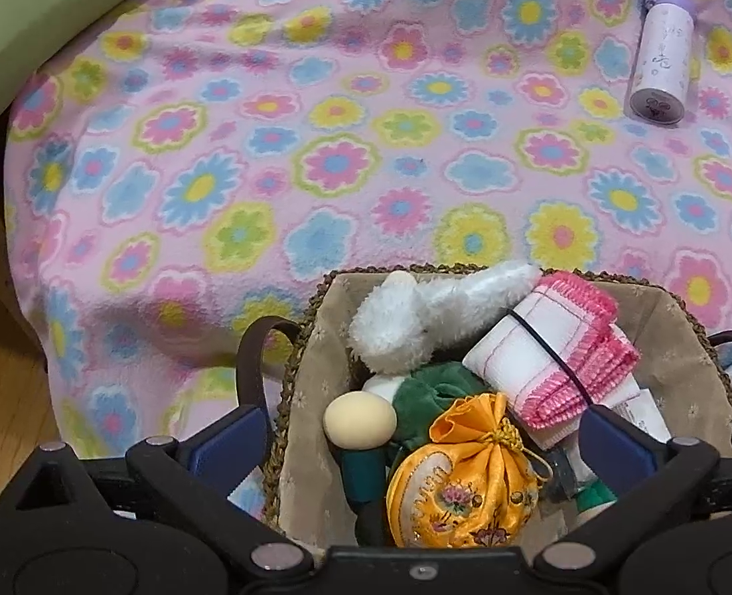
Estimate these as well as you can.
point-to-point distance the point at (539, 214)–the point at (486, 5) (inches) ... 12
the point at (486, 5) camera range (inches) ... 19
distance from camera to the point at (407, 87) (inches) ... 19
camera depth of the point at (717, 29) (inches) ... 17
